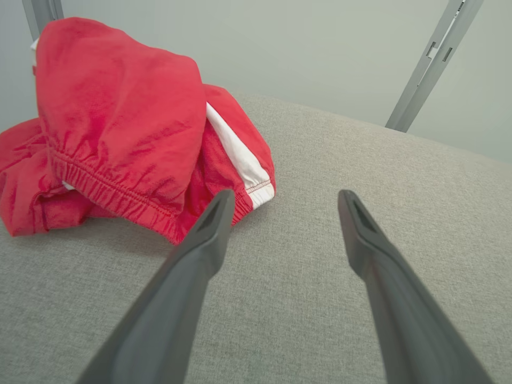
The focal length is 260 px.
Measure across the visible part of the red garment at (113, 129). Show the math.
True size ≈ 22.7 cm
Opposite edges: (17, 125), (261, 137)
Apparent size = √((261 − 17)² + (137 − 125)²) = 244 px
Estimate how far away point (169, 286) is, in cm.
6.5
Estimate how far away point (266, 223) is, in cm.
23.9
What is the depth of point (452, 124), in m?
0.777
